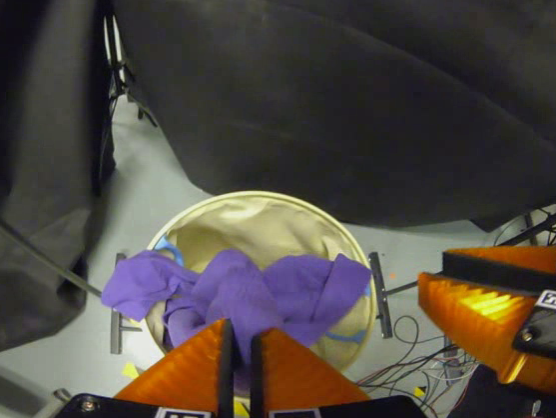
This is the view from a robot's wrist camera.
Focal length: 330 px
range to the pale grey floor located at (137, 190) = 736 mm
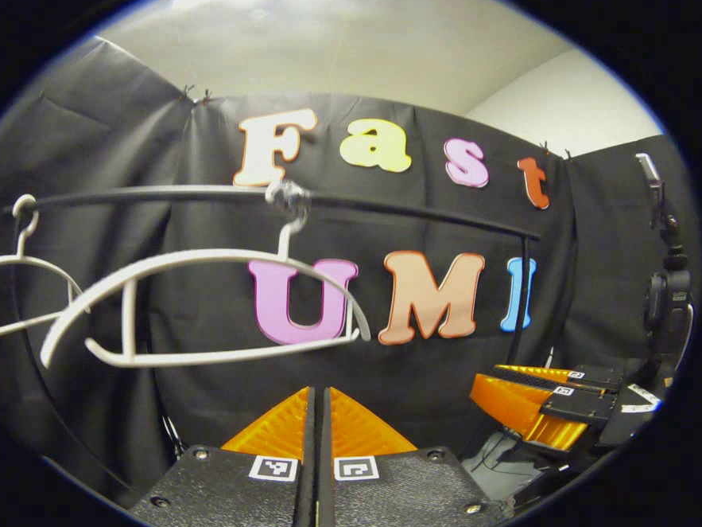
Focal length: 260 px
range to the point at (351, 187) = 653 mm
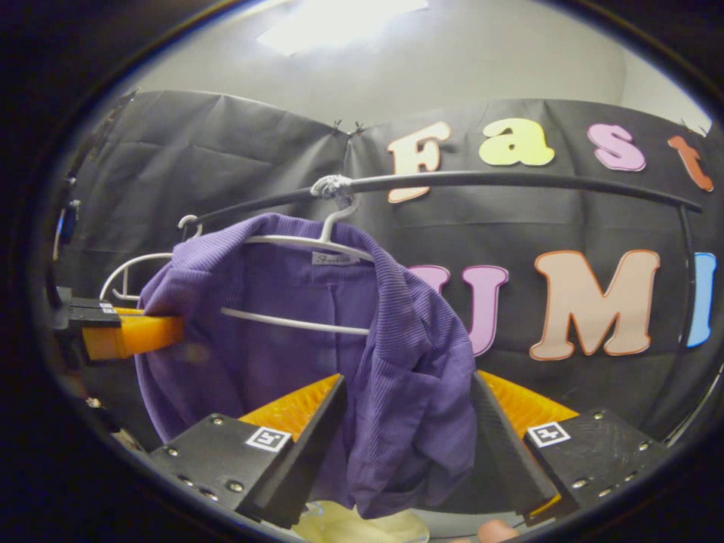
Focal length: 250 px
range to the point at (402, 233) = 748 mm
